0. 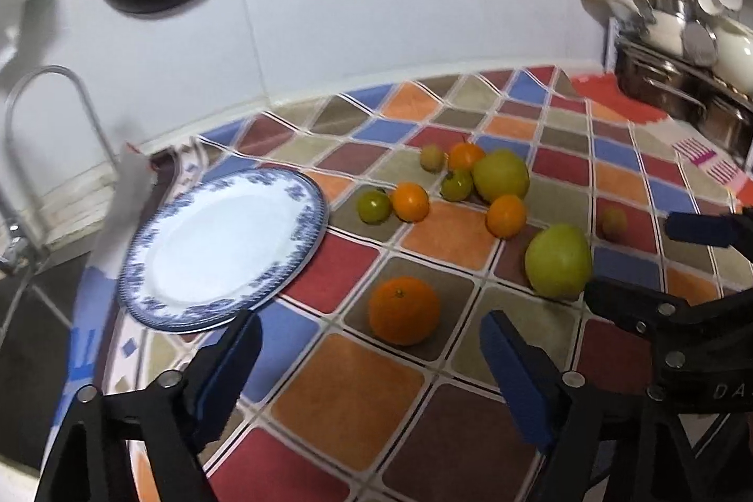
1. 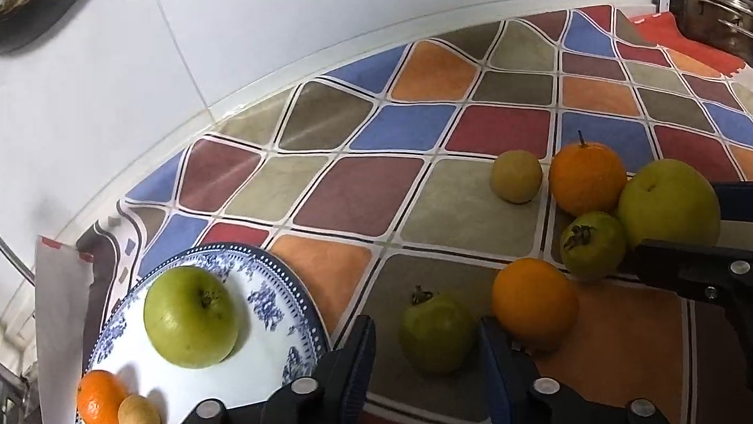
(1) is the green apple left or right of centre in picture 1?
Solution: left
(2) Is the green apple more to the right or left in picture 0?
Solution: right
